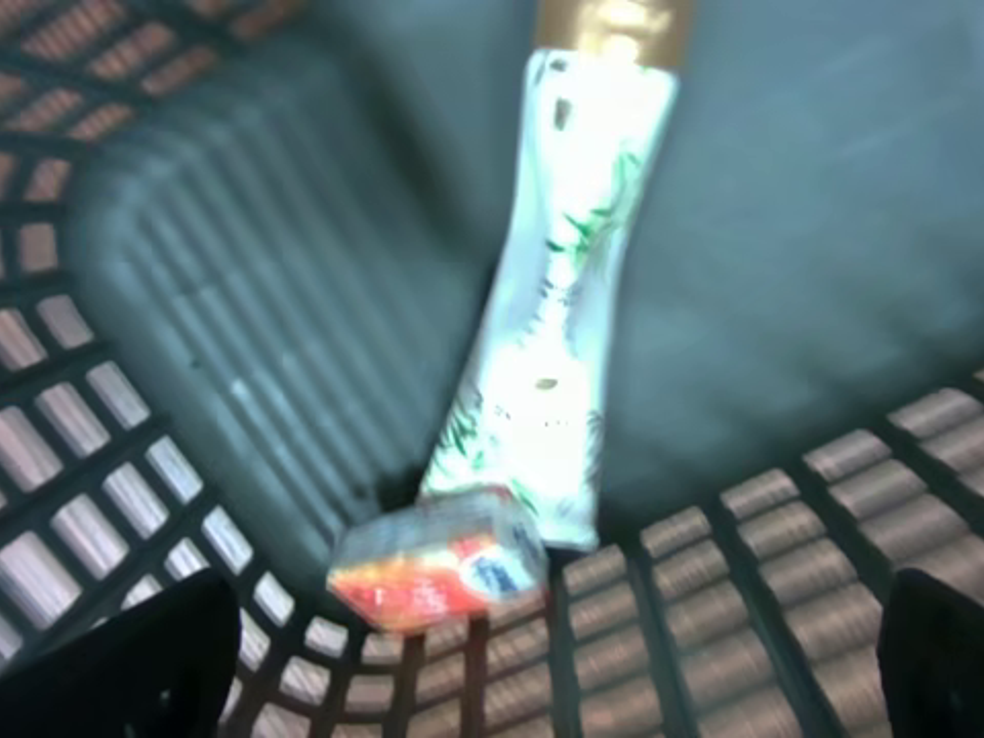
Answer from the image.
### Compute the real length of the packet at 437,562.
8.5 centimetres.

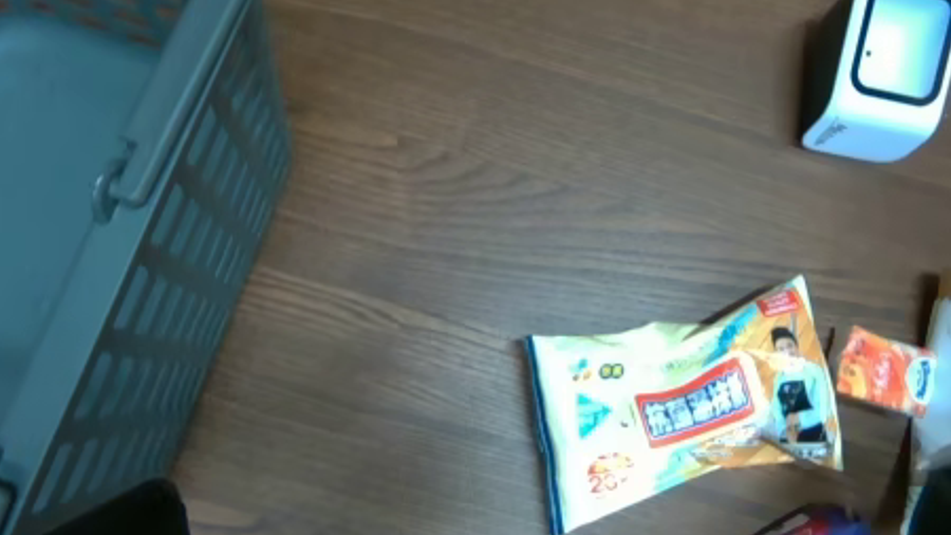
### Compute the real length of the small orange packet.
7.8 centimetres.

